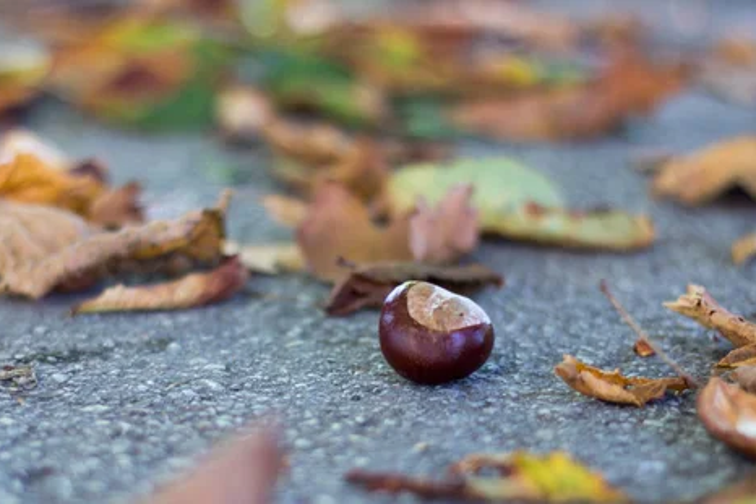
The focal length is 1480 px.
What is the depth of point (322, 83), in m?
0.73
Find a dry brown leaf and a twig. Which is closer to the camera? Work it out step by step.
Dry brown leaf: pixel (86, 248), depth ≈ 46.6 cm
Twig: pixel (646, 337), depth ≈ 40.7 cm
Comparison: 40.7 < 46.6
Closer: twig
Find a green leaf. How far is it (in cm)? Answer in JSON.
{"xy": [485, 182], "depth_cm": 54.6}
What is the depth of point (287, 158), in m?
0.65
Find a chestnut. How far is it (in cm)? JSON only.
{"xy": [433, 333], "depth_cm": 40.5}
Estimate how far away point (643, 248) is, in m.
0.53
